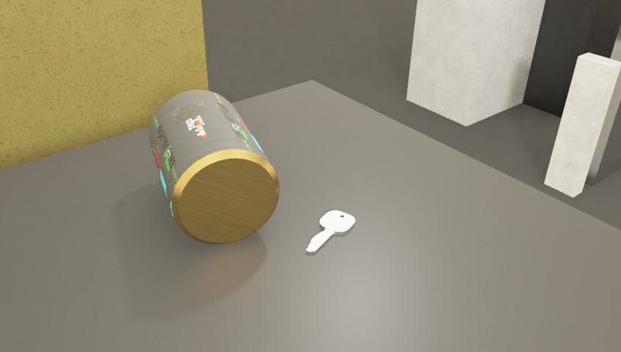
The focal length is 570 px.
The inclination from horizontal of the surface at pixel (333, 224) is 0°.
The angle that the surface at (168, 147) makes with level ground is 52°.
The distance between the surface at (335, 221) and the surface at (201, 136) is 11.6 cm.
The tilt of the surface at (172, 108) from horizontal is 30°.
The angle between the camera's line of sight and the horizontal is 31°.
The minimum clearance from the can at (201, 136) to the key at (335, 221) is 3.2 cm.
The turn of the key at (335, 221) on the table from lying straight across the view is 58°.
